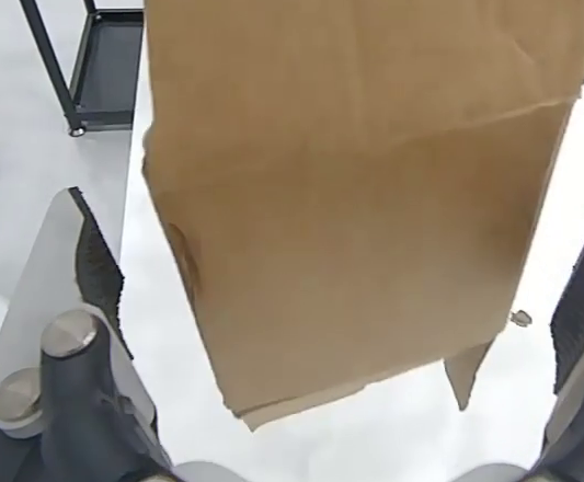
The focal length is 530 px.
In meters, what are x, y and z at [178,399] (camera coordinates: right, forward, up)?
(-0.062, 0.315, -0.083)

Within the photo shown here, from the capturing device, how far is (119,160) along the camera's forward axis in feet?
3.348

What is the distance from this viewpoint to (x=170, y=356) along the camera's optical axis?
325 mm

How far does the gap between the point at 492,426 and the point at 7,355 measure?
279 mm

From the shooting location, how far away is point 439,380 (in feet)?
1.057

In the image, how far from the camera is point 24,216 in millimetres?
957

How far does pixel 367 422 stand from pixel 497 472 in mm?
258

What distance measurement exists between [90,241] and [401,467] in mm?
243

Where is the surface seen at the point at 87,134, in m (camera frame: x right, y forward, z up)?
(-0.403, 1.055, 0.200)

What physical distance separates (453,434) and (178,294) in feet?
0.581

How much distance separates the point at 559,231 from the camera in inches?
14.73

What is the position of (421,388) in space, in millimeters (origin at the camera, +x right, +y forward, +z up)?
(71, 320, -85)

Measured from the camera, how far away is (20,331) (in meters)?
0.097

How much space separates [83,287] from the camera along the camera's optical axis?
103 millimetres

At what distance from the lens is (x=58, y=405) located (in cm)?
8.3

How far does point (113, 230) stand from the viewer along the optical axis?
94.3 centimetres
